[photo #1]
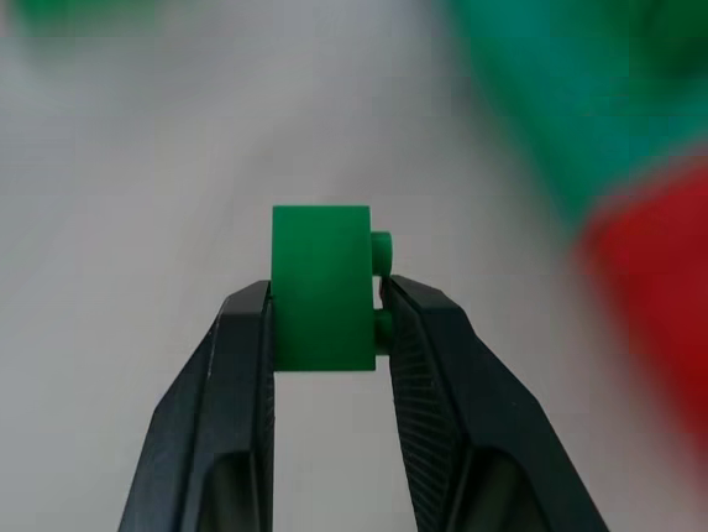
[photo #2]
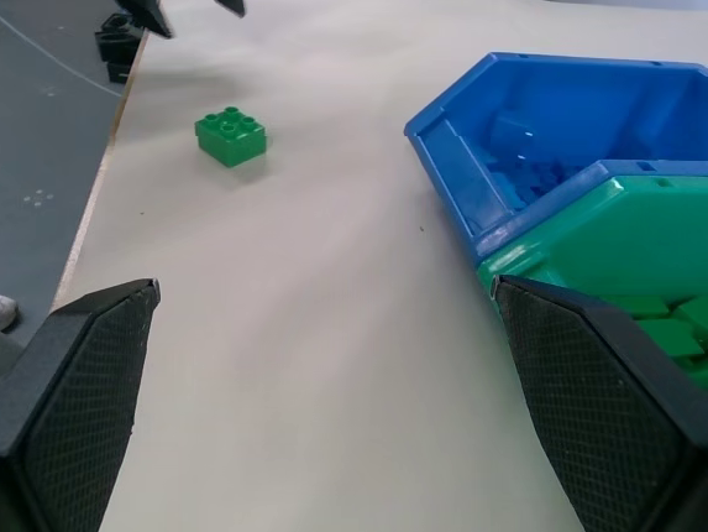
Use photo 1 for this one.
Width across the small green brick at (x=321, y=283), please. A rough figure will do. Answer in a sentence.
The small green brick at (x=321, y=283) is approximately 19 millimetres in width.
